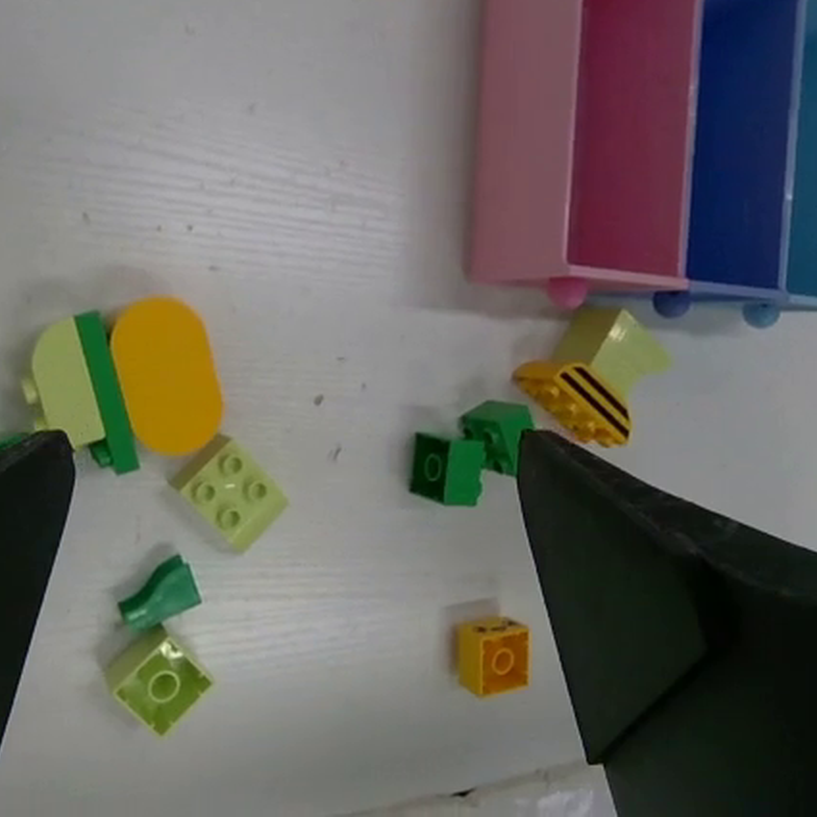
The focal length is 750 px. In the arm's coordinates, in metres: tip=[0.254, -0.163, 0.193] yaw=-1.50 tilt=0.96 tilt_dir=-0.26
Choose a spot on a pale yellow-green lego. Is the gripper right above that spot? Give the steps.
Pale yellow-green lego: pixel (58, 389)
Where the gripper would land: (135, 409)
Error right in the picture ~ -0.029 m
Error up in the picture ~ 0.008 m
Picture right, in the arm's axes = (cos(yaw), sin(yaw)) = (cos(-1.50), sin(-1.50)) = (0.071, -0.997)
Picture up, in the arm's axes = (-sin(yaw), cos(yaw)) = (0.997, 0.071)
Move = error right * picture right + error up * picture up = -0.029 * (0.071, -0.997) + 0.008 * (0.997, 0.071) = (0.006, 0.029) m
Goal = tip + move = (0.254, -0.163) + (0.006, 0.029) = (0.260, -0.134) m
Distance to move = sqrt(0.006**2 + 0.029**2) = 0.030 m
Lined up (within 0.02 m)? 0.030 >= 0.02, so no
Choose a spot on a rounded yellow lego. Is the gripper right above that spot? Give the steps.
Rounded yellow lego: pixel (162, 346)
Where the gripper would land: (135, 409)
Error right in the picture ~ 0.011 m
Error up in the picture ~ 0.024 m
Picture right, in the arm's axes = (cos(yaw), sin(yaw)) = (cos(-1.50), sin(-1.50)) = (0.071, -0.997)
Picture up, in the arm's axes = (-sin(yaw), cos(yaw)) = (0.997, 0.071)
Move = error right * picture right + error up * picture up = 0.011 * (0.071, -0.997) + 0.024 * (0.997, 0.071) = (0.025, -0.009) m
Goal = tip + move = (0.254, -0.163) + (0.025, -0.009) = (0.279, -0.172) m
Distance to move = sqrt(0.025**2 + (-0.009)**2) = 0.027 m
Lined up (within 0.02 m)? 0.027 >= 0.02, so no
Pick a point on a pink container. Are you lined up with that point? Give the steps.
Pink container: pixel (558, 200)
Where the gripper would land: (135, 409)
Error right in the picture ~ 0.175 m
Error up in the picture ~ 0.088 m
Picture right, in the arm's axes = (cos(yaw), sin(yaw)) = (cos(-1.50), sin(-1.50)) = (0.071, -0.997)
Picture up, in the arm's axes = (-sin(yaw), cos(yaw)) = (0.997, 0.071)
Move = error right * picture right + error up * picture up = 0.175 * (0.071, -0.997) + 0.088 * (0.997, 0.071) = (0.100, -0.168) m
Goal = tip + move = (0.254, -0.163) + (0.100, -0.168) = (0.354, -0.331) m
Distance to move = sqrt(0.100**2 + (-0.168)**2) = 0.196 m
Lined up (within 0.02 m)? 0.196 >= 0.02, so no
